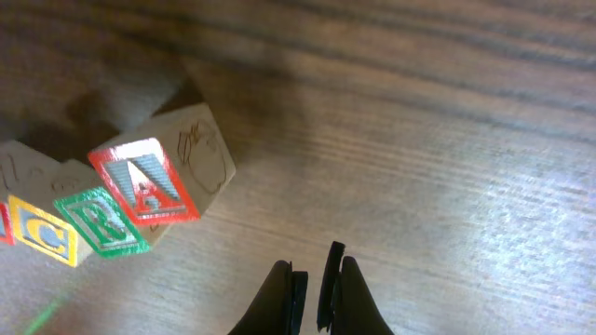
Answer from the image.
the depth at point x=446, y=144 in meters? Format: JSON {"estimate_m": 0.099}
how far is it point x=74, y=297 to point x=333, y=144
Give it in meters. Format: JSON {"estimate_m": 0.226}
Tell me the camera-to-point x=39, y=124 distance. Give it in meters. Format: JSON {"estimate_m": 0.136}
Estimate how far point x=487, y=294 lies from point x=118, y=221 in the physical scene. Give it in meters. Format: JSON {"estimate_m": 0.150}
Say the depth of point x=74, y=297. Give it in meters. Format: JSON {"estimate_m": 0.214}
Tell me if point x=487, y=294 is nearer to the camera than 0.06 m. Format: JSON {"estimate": false}
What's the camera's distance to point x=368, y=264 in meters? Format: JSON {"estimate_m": 0.134}
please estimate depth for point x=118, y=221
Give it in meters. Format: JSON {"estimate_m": 0.108}
